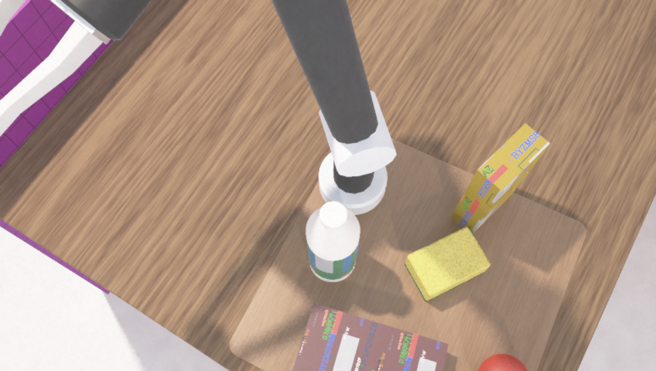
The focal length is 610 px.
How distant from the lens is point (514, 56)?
3.173 ft

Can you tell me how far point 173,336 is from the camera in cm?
139.5

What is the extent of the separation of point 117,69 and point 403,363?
0.62 meters

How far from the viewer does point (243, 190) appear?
88.1cm

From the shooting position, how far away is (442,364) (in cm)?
75.7

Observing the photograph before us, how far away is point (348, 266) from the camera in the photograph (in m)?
0.78

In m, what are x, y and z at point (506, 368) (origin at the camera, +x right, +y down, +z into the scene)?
(0.214, 0.219, 0.732)

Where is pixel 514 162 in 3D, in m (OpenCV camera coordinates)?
(0.216, -0.027, 0.710)

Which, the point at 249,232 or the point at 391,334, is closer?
the point at 391,334

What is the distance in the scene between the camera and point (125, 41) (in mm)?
979

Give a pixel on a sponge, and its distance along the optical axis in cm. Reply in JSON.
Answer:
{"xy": [446, 263], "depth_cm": 79.7}

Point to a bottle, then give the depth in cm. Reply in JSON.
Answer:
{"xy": [333, 242], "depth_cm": 69.4}

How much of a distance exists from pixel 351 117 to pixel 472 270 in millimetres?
294

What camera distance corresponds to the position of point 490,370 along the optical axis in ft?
2.42

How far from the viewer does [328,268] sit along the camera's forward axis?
0.76 m

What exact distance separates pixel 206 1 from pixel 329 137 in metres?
0.43

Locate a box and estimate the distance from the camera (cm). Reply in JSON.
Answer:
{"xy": [499, 178], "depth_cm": 70.2}

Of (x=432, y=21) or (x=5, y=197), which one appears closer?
(x=5, y=197)

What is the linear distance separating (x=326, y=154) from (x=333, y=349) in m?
0.29
